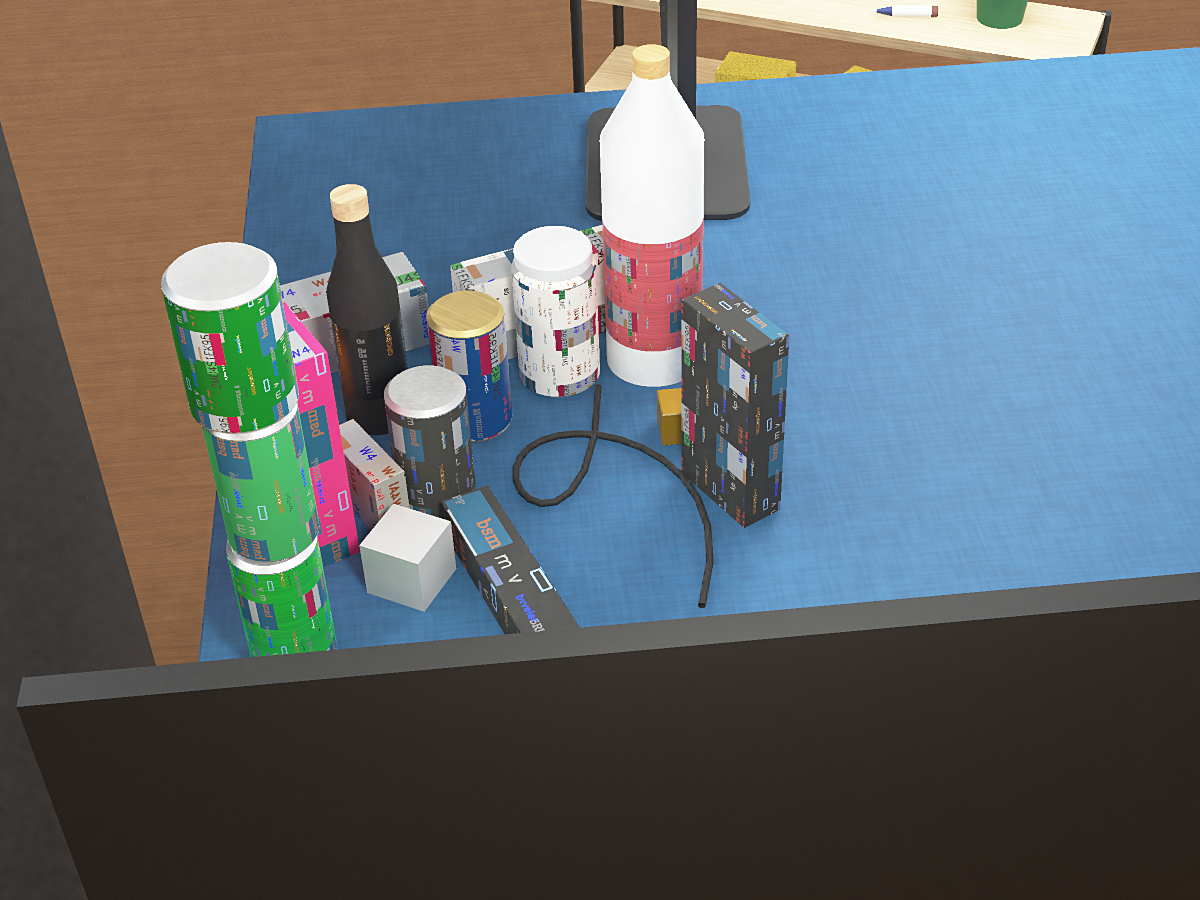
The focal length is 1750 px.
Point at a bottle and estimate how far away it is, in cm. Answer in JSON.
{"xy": [650, 222], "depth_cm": 147.3}
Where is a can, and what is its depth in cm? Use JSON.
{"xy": [231, 337], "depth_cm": 111.5}
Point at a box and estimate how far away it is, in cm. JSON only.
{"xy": [503, 565], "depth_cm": 136.5}
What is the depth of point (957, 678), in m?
0.950
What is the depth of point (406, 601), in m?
1.383
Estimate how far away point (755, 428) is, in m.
1.378
